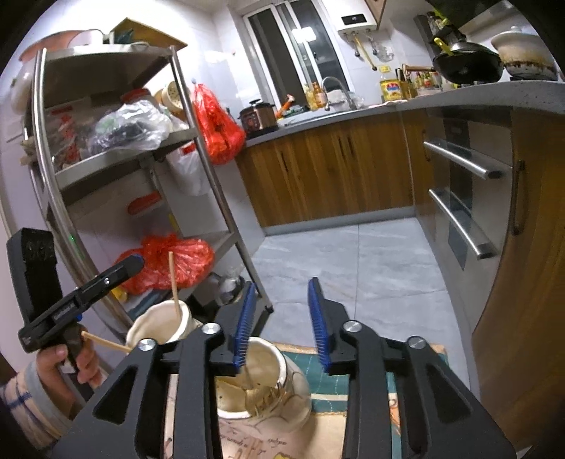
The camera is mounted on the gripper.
depth reading for the spoon at (253, 392):
5.1 inches
less depth (point (314, 263) vs point (204, 392)):
point (204, 392)
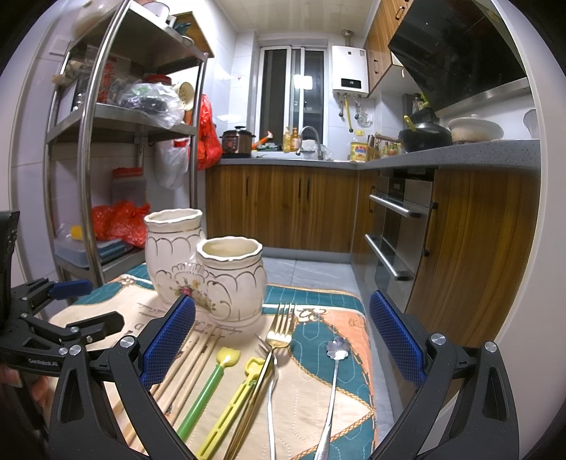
depth reading for the silver fork at (270, 407):
5.7 inches
less depth (the yellow plastic fork at (234, 403) vs the gold fork at (279, 329)):
the yellow plastic fork
